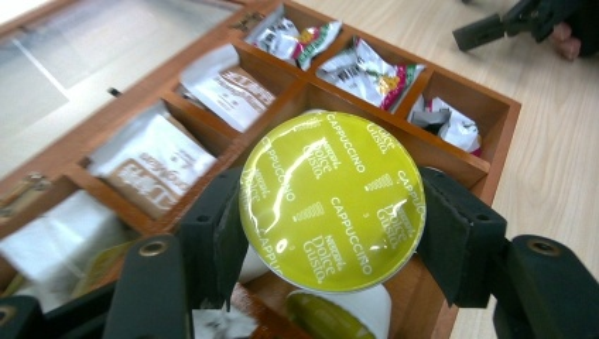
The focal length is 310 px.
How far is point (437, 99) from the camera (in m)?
0.223
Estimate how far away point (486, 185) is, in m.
0.164
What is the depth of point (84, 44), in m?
0.265
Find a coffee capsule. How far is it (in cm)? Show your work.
Pixel: (332, 202)
Edges: (239, 201), (425, 201)
Apparent span = 425 - 239 = 186 px
True span: about 5.2 cm
Depth = focal length * true span / apparent span = 310 * 5.2 / 186 = 8.7 cm
